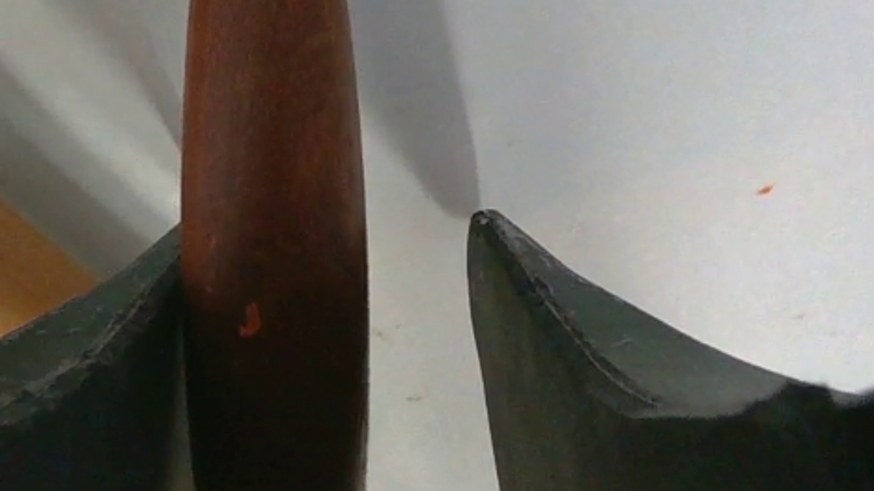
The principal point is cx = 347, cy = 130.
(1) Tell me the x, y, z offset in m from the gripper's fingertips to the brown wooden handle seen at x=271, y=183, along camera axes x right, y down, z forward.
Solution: (-0.009, -0.011, -0.043)
